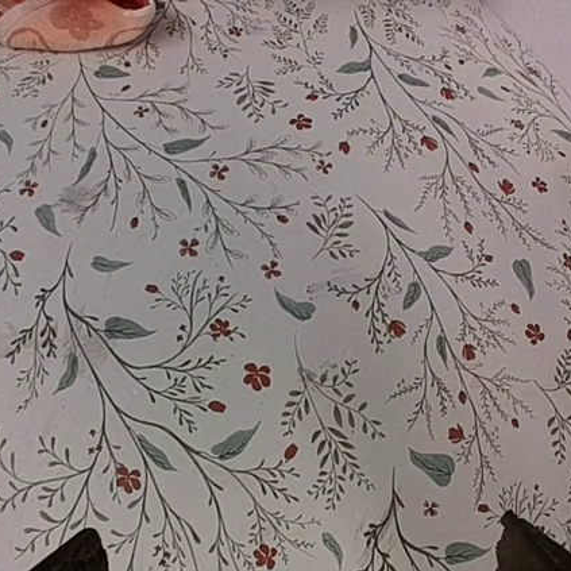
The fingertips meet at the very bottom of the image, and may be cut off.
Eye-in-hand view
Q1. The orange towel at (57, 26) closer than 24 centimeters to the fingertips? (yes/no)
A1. no

